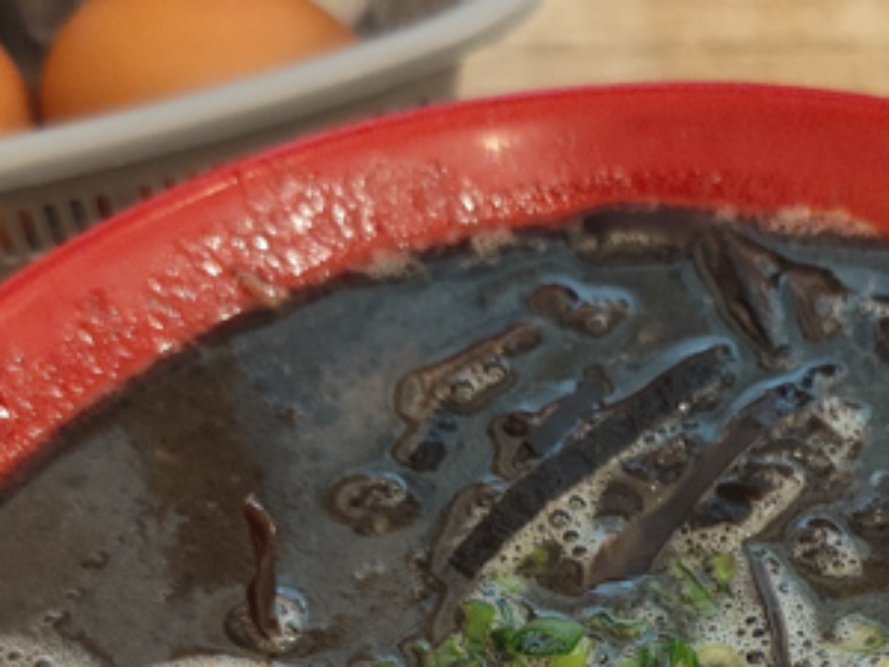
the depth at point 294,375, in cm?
Depth: 51.7 centimetres.
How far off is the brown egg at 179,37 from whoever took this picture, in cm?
That's 55.8 centimetres.
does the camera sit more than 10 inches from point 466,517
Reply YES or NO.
YES
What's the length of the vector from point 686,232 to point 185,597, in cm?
10.9 centimetres
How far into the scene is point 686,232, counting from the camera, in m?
It's roughly 0.530 metres from the lens.
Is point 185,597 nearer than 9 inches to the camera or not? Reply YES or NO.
NO
